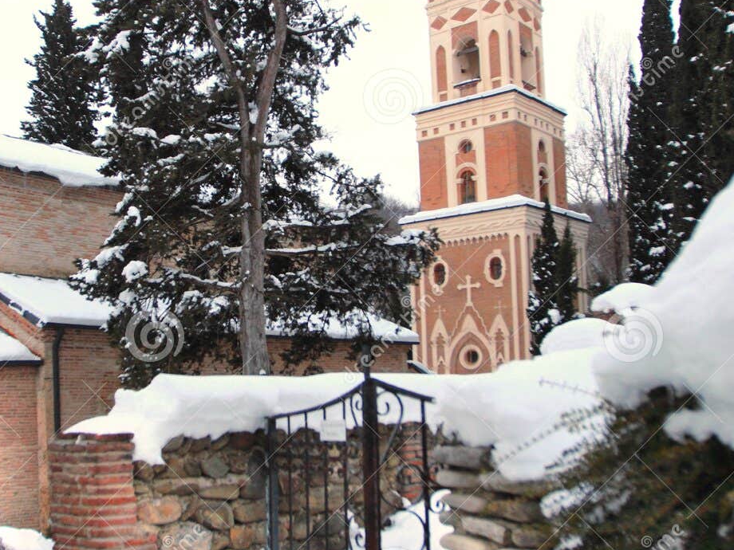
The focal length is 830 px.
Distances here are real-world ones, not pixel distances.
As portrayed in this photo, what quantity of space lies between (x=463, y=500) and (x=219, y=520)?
1.93 meters

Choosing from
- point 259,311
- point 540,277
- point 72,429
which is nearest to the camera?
point 72,429

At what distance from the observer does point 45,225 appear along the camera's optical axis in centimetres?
1632

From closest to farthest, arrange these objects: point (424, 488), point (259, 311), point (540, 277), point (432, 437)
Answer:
point (424, 488)
point (432, 437)
point (259, 311)
point (540, 277)

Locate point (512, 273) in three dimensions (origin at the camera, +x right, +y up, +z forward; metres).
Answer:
(4.32, 0.09, 25.45)

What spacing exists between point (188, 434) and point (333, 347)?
361 inches

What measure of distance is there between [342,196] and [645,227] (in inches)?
389

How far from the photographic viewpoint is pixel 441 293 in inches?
1061

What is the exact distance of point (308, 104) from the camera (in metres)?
13.0

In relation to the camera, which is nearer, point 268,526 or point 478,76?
point 268,526

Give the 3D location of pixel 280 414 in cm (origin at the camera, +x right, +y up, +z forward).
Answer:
(-50, -79, 474)

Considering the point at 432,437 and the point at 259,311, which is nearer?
the point at 432,437

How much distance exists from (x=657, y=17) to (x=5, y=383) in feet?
57.4

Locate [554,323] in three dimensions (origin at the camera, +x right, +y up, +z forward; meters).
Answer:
(4.74, -1.21, 21.91)

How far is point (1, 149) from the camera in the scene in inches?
633

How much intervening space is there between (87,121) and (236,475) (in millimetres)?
27618

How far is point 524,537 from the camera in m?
3.13

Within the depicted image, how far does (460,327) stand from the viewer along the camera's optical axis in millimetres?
26463

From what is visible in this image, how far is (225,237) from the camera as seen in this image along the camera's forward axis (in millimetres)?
12139

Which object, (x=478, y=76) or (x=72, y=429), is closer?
(x=72, y=429)

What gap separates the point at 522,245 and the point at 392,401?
807 inches

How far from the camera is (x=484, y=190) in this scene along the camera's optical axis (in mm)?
26624

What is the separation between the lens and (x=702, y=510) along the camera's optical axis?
7.47ft
